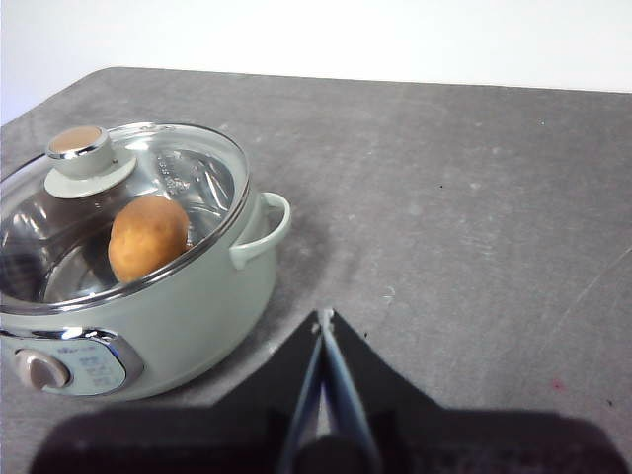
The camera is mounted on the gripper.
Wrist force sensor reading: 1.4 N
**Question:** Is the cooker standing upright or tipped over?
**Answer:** Standing upright

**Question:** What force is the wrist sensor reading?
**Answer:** 1.4 N

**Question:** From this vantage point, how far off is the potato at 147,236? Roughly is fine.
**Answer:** 382 mm

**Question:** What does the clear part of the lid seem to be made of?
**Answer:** It seems to be made of glass.

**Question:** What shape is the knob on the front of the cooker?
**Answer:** Round

